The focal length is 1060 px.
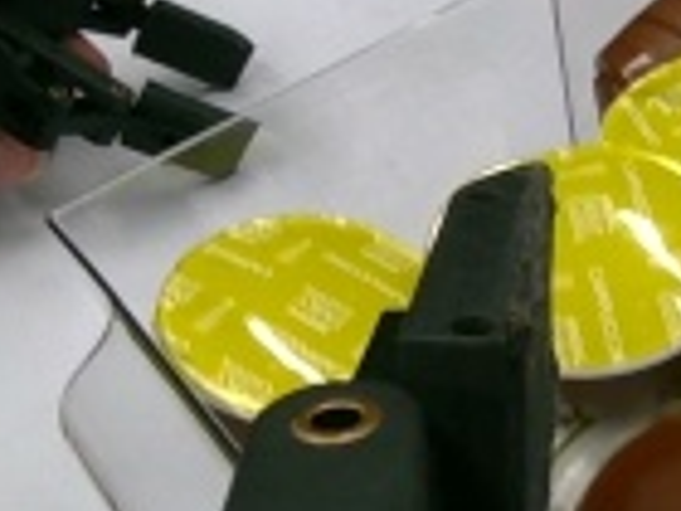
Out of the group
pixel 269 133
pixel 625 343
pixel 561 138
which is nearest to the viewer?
pixel 625 343

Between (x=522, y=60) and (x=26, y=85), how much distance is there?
0.159 meters

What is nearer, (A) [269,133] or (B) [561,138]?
(A) [269,133]

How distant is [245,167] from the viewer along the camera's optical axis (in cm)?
22.7

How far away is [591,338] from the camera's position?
168 millimetres

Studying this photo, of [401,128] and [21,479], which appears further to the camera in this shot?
[21,479]

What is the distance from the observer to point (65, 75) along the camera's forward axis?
0.354 m

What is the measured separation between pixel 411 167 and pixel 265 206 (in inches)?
1.46

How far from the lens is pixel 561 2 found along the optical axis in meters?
0.251

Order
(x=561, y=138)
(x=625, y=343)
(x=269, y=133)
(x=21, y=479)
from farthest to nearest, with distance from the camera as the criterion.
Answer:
(x=21, y=479)
(x=561, y=138)
(x=269, y=133)
(x=625, y=343)

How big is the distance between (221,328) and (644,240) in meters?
0.076

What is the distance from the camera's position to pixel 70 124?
350mm

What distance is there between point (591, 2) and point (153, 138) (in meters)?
0.169

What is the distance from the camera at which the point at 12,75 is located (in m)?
0.342

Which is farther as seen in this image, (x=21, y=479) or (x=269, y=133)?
(x=21, y=479)

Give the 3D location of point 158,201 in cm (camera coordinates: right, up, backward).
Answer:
(-3.4, 1.1, -22.1)

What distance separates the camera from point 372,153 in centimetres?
24.3

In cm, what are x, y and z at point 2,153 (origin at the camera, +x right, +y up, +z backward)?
(-10.2, 3.3, -36.5)

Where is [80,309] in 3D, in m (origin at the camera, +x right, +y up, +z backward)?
(-0.077, -0.016, -0.357)

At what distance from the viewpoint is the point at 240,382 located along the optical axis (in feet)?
0.619

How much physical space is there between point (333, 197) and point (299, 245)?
3.0 centimetres

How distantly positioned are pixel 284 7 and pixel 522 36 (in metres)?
0.248

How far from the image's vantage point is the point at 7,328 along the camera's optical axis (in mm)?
358
